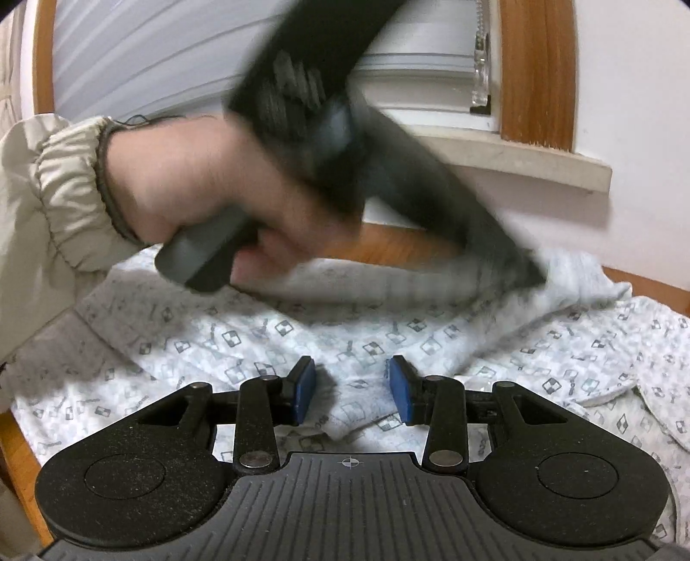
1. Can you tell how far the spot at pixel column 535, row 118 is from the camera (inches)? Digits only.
10
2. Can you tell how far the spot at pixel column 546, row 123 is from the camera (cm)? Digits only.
24
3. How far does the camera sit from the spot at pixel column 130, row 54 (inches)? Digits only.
18
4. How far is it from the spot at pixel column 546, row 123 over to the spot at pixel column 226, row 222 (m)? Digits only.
0.29
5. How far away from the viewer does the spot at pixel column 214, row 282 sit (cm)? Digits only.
16
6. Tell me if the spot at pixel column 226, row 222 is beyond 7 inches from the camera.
no
